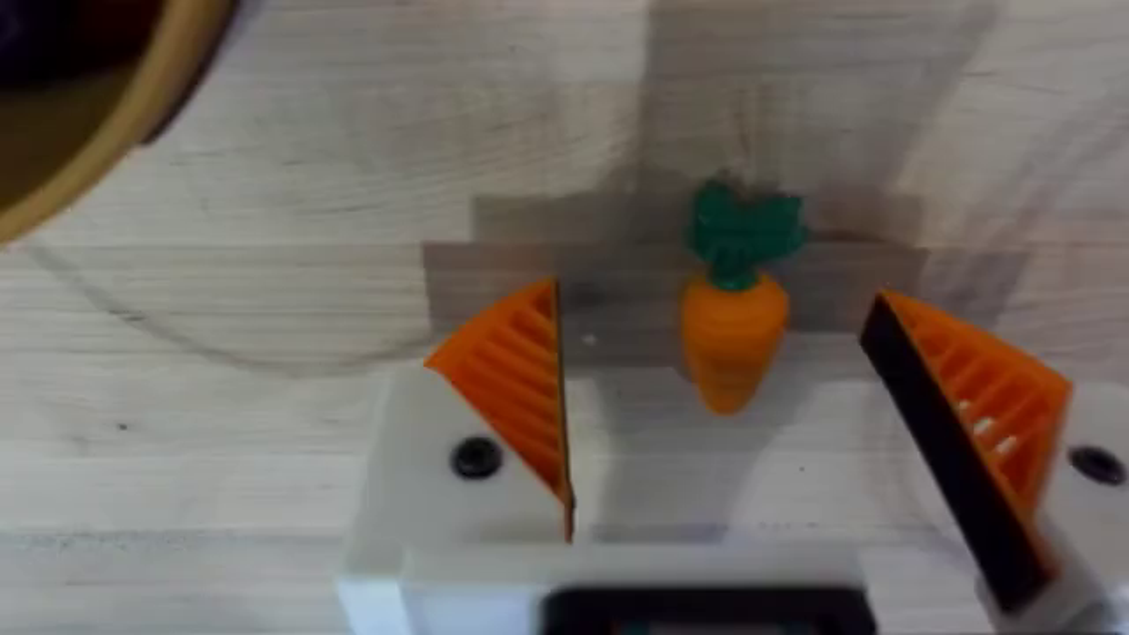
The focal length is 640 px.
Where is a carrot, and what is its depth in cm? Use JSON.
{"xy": [747, 230], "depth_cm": 17.1}
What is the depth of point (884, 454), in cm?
22.9
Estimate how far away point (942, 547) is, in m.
0.255
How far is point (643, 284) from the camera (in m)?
0.194
